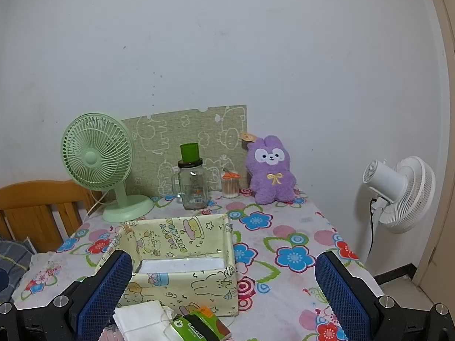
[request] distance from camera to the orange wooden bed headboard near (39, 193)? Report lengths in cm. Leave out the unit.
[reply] 74
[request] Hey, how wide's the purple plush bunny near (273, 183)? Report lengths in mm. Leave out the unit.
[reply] 119
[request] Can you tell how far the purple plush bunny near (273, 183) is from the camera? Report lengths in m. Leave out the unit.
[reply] 0.64
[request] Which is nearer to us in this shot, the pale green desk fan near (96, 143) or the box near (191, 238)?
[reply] box
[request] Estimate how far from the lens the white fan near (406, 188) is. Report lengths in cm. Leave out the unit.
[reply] 59
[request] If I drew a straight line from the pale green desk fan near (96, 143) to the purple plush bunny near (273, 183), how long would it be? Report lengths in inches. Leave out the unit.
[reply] 19
